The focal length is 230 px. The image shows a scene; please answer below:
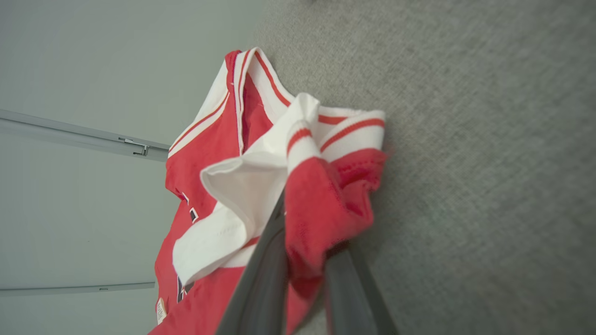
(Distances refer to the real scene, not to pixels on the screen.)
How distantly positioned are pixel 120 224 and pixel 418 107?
105.4 centimetres

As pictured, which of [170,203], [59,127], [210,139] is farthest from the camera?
[170,203]

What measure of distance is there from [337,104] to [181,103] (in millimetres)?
616

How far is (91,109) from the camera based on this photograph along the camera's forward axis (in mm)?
548

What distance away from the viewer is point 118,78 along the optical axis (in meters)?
0.524

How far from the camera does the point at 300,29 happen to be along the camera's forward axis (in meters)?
0.148

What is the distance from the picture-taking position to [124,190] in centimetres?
74.5

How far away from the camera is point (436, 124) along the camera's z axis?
0.075 meters

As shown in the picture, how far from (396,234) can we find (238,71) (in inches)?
6.22

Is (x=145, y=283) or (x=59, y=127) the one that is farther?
(x=145, y=283)

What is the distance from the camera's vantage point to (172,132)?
2.164ft

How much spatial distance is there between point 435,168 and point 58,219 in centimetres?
107.6

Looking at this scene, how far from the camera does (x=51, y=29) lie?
423mm

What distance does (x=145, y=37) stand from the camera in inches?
19.17

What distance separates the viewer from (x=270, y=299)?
0.056 metres

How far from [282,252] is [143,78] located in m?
0.642

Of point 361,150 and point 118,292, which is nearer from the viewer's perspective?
point 361,150

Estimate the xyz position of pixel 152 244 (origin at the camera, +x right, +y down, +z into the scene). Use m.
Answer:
(-0.621, 0.333, 0.978)

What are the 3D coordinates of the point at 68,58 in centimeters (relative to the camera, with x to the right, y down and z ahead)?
(-48.7, -23.2, 46.5)

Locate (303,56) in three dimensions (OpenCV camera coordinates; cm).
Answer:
(0.4, -6.6, 13.8)

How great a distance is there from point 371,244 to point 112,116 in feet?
2.352

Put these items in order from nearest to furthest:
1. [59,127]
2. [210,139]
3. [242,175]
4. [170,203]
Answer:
1. [242,175]
2. [210,139]
3. [59,127]
4. [170,203]

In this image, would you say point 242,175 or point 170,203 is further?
point 170,203
